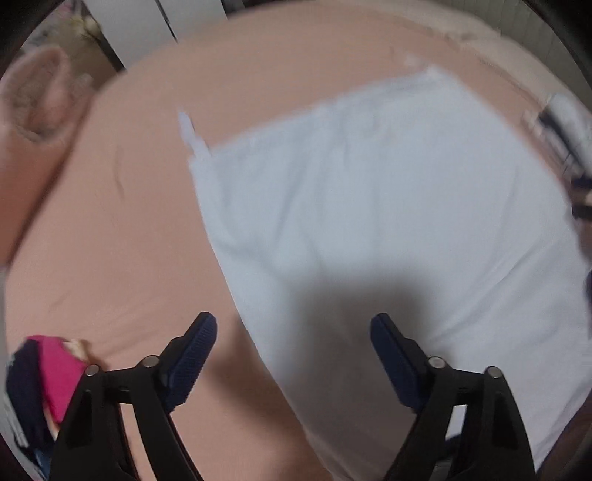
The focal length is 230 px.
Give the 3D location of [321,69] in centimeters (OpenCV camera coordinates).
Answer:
(2.9, -19.0, 18.3)

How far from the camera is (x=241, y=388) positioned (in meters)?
0.103

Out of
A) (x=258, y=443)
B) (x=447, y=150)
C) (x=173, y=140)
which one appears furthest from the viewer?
(x=173, y=140)

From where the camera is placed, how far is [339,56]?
0.633 feet

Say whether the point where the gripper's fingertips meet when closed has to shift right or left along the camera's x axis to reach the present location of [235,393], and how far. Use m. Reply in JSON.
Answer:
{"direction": "left", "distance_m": 0.032}

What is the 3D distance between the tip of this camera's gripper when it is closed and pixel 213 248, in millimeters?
60

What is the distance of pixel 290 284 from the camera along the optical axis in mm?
118

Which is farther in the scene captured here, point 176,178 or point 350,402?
point 176,178

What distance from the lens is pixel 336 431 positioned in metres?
0.089

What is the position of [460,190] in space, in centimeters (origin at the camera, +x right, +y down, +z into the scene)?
(11.3, -4.1, 12.1)

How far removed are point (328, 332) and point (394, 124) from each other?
0.156m

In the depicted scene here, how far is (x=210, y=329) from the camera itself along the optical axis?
9.7 centimetres

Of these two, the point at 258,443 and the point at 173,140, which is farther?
the point at 173,140

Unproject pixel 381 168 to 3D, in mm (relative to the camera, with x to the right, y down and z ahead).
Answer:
(56, -53, 133)

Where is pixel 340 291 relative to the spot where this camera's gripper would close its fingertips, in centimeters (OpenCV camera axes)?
(2.4, -1.4, -1.7)

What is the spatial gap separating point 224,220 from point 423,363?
0.422 ft

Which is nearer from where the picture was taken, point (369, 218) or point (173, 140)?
point (369, 218)

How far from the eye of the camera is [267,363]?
0.349 ft

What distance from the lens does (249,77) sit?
0.635 ft

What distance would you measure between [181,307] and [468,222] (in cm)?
18.7

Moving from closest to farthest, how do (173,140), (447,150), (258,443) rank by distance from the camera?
1. (258,443)
2. (447,150)
3. (173,140)

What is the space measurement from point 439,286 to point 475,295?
0.087ft

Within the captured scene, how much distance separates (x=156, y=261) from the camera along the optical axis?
5.29 inches

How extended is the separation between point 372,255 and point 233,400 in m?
0.109

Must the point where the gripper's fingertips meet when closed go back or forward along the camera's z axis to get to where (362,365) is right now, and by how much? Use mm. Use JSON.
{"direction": "back", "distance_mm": 31}

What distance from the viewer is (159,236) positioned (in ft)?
0.460
